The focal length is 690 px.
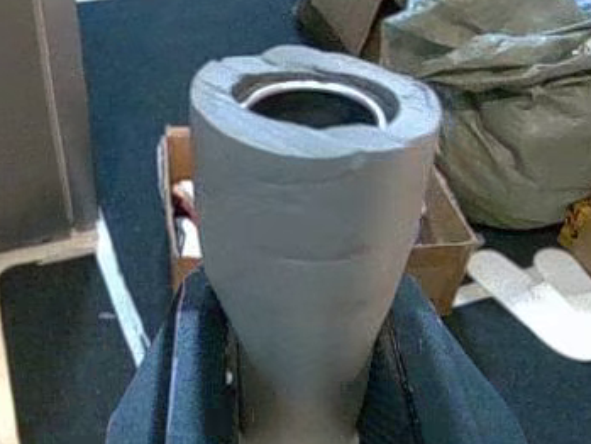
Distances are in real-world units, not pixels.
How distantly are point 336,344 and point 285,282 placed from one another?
12 millimetres

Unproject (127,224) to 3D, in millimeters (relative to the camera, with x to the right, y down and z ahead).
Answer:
(-317, 4, 1278)

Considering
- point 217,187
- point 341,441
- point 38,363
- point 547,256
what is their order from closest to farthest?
1. point 217,187
2. point 341,441
3. point 38,363
4. point 547,256

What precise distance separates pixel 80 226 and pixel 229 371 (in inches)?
47.94

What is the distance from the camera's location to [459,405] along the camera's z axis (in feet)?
0.252

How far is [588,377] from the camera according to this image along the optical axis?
1143mm

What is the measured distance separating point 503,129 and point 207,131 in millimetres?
1190

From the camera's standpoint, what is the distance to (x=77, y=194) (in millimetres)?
1155

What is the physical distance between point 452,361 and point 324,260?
22mm

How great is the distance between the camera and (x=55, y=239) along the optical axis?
1215 mm

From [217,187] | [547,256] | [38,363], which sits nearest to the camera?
[217,187]

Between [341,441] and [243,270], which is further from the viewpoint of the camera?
[341,441]

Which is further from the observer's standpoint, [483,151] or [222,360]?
[483,151]

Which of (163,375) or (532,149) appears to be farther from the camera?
(532,149)

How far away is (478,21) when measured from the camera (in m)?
1.164

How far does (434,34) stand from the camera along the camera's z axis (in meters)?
1.166

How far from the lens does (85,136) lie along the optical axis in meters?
1.082

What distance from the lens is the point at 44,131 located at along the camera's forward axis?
3.410 ft

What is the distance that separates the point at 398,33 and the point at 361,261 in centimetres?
119.1

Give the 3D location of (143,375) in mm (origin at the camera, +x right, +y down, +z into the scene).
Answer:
(-17, 17, 76)

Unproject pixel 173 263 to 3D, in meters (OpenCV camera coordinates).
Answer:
(-0.177, 0.059, 0.988)

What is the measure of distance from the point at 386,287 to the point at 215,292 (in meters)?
0.020

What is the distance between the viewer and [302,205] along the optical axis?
66 millimetres
